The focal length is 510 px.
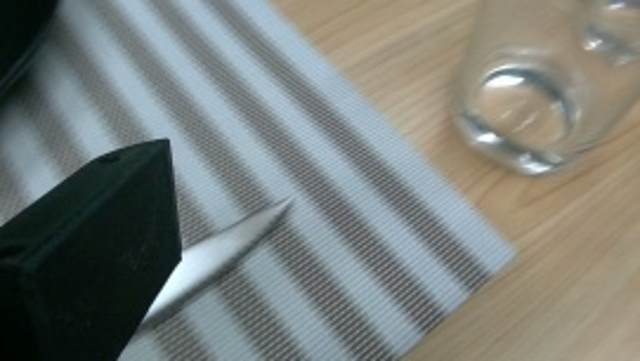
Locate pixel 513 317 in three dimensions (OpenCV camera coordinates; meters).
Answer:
(0.067, 0.047, 0.175)

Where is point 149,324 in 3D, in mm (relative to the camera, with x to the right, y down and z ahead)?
(-52, 44, 168)

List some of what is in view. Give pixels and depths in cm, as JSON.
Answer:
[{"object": "silver knife blade", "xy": [220, 253], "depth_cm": 17.7}]

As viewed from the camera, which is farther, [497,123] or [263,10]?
[263,10]

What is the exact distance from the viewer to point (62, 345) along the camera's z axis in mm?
67

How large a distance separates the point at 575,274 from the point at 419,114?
89 mm

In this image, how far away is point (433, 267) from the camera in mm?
183

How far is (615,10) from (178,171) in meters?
0.18

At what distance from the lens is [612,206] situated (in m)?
0.20

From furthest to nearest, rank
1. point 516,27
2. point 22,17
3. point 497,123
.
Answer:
point 22,17
point 497,123
point 516,27

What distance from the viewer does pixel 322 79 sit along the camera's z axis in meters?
0.23

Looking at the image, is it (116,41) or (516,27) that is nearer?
(516,27)

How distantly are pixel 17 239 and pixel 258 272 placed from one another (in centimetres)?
11.8

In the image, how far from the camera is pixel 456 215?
0.19 m

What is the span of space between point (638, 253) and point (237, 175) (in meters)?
0.16

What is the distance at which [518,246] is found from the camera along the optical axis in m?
0.19

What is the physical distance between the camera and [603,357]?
0.552ft

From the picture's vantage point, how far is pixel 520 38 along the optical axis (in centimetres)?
15.8
